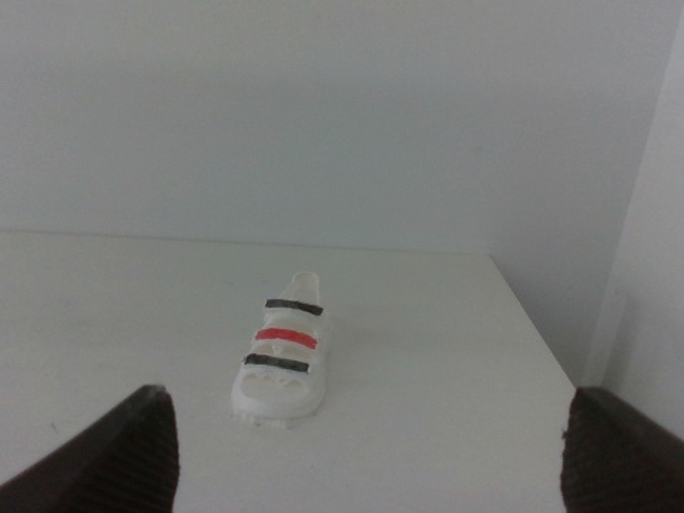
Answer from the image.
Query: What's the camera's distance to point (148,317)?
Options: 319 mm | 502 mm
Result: 502 mm
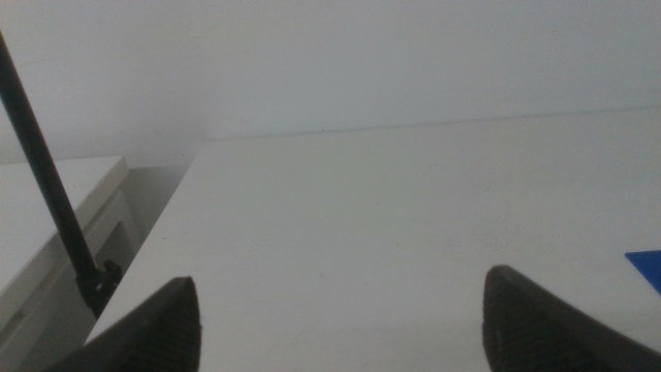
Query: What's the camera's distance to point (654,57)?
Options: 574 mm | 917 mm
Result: 574 mm
